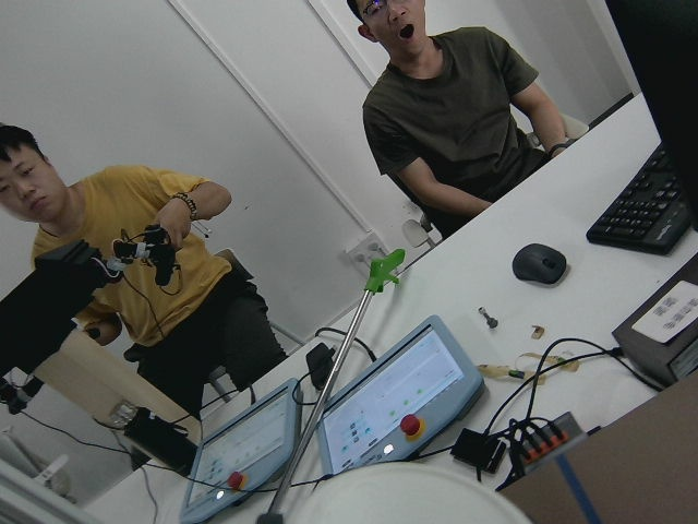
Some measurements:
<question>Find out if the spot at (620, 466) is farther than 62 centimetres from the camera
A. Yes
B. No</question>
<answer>B.</answer>
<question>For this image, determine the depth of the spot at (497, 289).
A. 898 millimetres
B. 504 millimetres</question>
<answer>A.</answer>
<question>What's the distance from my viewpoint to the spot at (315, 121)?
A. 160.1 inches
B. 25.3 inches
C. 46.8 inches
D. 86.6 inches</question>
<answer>D.</answer>
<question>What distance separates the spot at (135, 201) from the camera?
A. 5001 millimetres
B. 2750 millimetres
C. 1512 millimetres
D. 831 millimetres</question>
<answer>C.</answer>
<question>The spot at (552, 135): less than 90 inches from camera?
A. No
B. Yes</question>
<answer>B.</answer>
